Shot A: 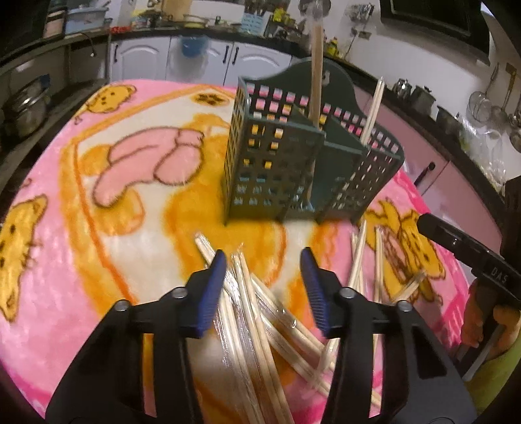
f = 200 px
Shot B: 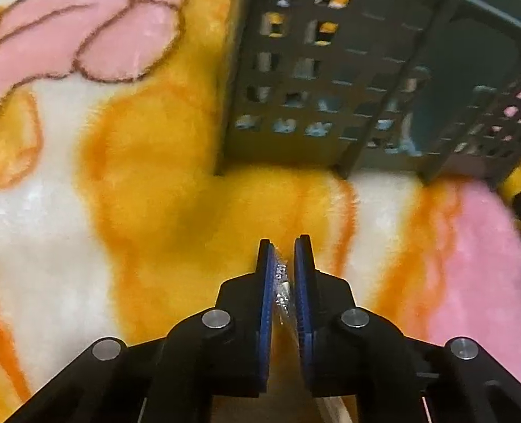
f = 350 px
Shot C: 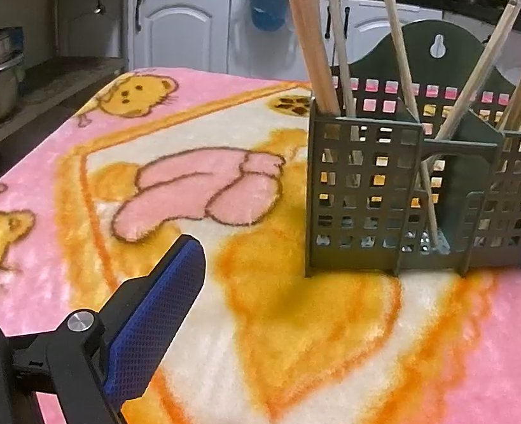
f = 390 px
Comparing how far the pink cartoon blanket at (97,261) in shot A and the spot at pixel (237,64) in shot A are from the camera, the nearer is the pink cartoon blanket at (97,261) in shot A.
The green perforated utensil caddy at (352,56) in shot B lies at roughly 10.3 cm from the camera.
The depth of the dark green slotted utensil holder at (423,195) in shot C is 21.9 cm.
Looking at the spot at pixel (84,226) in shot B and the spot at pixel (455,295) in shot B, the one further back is the spot at pixel (455,295) in shot B.
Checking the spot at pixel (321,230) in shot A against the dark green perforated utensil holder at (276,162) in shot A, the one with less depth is the dark green perforated utensil holder at (276,162) in shot A.
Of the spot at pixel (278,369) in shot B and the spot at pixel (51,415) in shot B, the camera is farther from the spot at pixel (278,369) in shot B.
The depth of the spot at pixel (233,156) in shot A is 16.0 cm.
